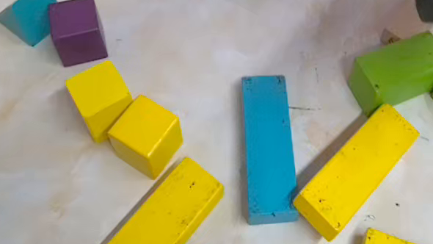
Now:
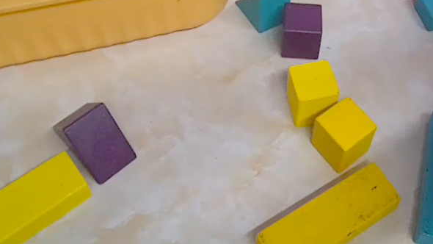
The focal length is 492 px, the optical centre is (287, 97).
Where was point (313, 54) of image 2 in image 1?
[101, 53]
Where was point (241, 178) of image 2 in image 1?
[42, 226]
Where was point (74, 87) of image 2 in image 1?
out of view
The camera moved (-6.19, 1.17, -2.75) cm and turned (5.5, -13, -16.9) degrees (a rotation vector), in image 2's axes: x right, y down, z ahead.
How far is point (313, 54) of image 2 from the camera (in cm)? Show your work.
In image 1: (101, 53)
Lens distortion: small
Without the rotation = (101, 53) rotated by (-5.5, 13, 16.9) degrees = (232, 68)
Parallax in x = 232 − 313 = -81 px
Pixels from centre = 232 − 287 = -55 px
Depth = (focal length × move right − pixels from centre × move ahead) ÷ parallax = (492 × (-6.19) − (-55) × (-2.75)) ÷ (-81) = (-3045.48 − 151.25) ÷ (-81) = -3196.73 ÷ (-81) = 39.5 cm
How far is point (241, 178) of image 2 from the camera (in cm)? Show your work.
In image 1: (42, 226)
Lens distortion: small, but non-square pixels can throw off triangulation
Depth ≈ 32.8 cm
